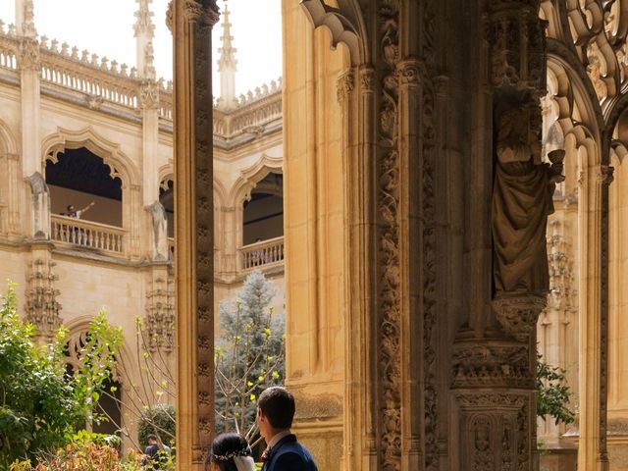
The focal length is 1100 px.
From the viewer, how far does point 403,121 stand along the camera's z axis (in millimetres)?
5203

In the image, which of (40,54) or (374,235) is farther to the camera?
(40,54)

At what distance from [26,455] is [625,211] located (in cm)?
535

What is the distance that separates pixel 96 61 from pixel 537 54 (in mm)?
16174

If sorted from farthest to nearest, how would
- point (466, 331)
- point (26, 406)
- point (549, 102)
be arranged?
point (549, 102), point (26, 406), point (466, 331)

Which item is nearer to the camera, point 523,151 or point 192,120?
point 192,120

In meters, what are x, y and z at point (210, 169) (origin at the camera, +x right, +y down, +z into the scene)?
(-0.41, -0.26, 4.40)

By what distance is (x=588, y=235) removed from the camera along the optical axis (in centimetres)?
755

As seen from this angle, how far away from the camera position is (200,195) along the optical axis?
14.3ft

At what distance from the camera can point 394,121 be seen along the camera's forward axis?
5.26m

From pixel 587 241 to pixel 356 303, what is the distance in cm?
303

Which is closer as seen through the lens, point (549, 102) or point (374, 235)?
point (374, 235)

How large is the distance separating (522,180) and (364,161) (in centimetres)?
87

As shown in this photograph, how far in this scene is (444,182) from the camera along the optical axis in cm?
544

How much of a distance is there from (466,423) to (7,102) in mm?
15514

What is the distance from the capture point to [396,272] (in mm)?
5121

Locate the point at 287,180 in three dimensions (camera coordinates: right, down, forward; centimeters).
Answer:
(-16, -33, 657)

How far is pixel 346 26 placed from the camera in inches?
206

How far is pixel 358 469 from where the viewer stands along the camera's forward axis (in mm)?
4938

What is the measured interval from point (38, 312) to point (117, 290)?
2.10 meters

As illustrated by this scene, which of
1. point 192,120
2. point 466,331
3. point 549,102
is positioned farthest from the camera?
point 549,102

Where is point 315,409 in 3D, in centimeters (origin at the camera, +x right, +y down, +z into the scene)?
(1, 96, 608)

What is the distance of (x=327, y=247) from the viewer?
6.30 metres
